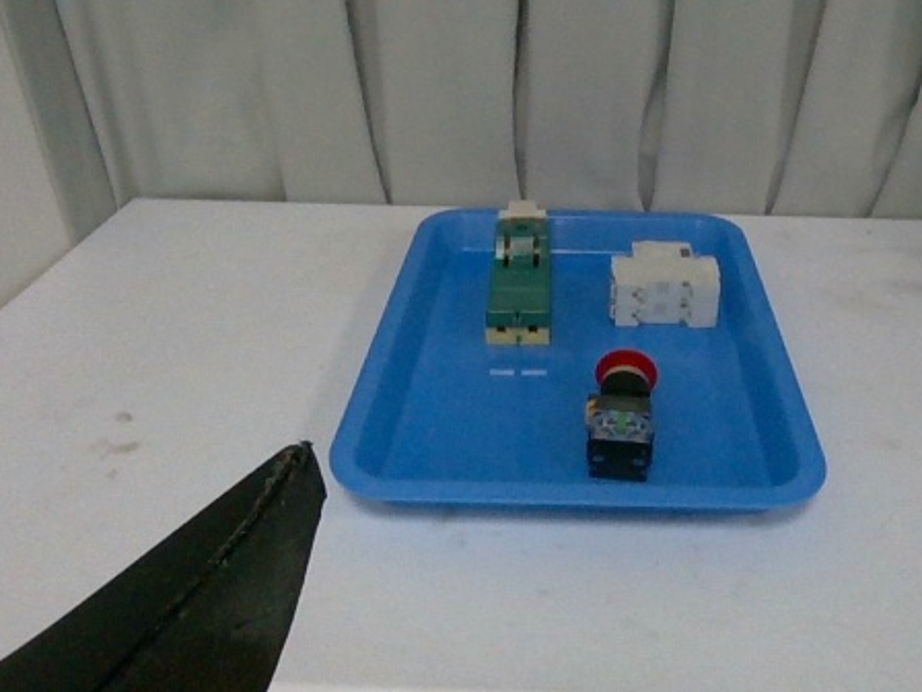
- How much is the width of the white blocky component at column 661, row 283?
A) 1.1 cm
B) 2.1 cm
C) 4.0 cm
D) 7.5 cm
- D) 7.5 cm
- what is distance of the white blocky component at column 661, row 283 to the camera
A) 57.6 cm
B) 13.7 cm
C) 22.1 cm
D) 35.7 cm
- A) 57.6 cm
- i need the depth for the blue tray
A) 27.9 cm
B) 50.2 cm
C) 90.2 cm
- B) 50.2 cm
